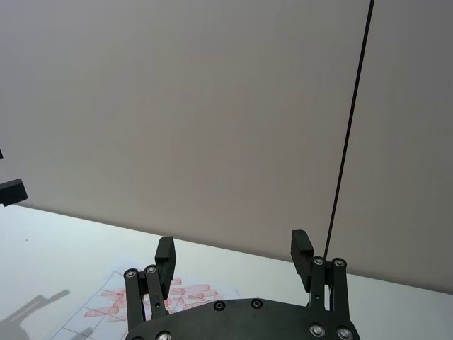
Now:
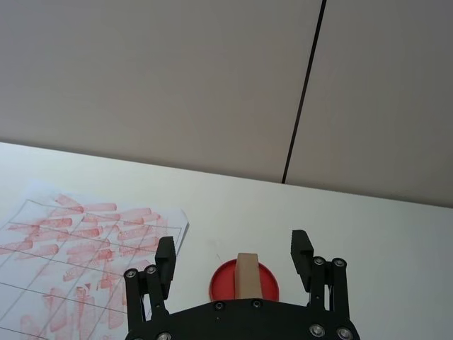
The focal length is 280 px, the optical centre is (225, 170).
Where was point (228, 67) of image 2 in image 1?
[275, 173]
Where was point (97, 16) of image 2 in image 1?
[180, 137]
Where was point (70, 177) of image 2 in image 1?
[145, 254]
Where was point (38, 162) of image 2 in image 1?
[121, 240]
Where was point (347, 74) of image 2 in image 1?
[372, 180]
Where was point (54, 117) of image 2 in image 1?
[137, 204]
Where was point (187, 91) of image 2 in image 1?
[243, 189]
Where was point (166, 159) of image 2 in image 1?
[221, 242]
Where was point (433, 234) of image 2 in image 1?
out of view
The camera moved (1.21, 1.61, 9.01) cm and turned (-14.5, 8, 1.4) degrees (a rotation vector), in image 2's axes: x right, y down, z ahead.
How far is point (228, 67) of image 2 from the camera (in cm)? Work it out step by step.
Same point in image 1: (275, 173)
Lens distortion: small
With the camera's turn undone = (275, 173) rotated by (14.5, -8, -1.4) degrees = (235, 100)
Disparity in y = 100 - 67 = 33 px
Pixels from centre = 100 - 170 = -70 px
Depth = (focal length × move down - pixels from centre × move ahead) / disparity = (280 × 1.61 - (-70) × 9.01) / 33 = (450.8 - (-630.7)) / 33 = 1081.5 / 33 = 32.8 cm
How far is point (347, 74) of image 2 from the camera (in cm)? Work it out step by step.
Same point in image 1: (372, 180)
Lens distortion: small
With the camera's turn undone = (372, 180) rotated by (14.5, -8, -1.4) degrees = (327, 107)
Disparity in y = 107 - 74 = 33 px
Pixels from centre = 107 - 170 = -63 px
Depth = (focal length × move down - pixels from centre × move ahead) / disparity = (280 × 1.61 - (-63) × 9.01) / 33 = (450.8 - (-567.63)) / 33 = 1018.43 / 33 = 30.9 cm
